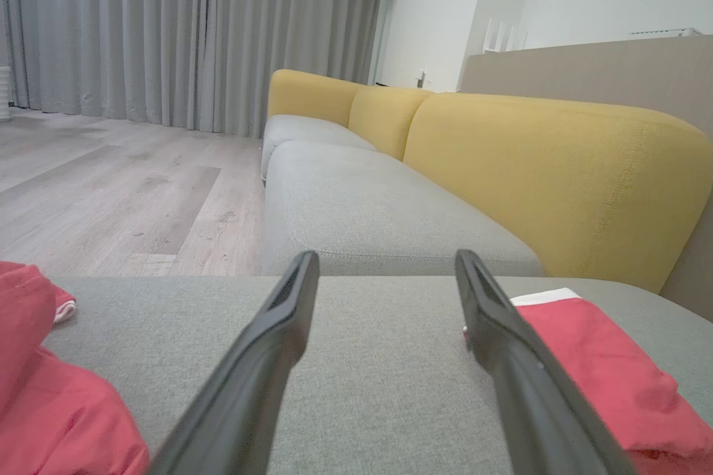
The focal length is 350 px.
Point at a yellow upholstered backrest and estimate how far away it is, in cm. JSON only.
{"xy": [588, 174], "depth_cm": 72.9}
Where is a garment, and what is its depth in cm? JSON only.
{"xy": [28, 416], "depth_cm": 16.6}
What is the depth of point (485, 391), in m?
0.272
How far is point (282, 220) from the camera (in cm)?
69.5
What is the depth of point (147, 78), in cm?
288.4
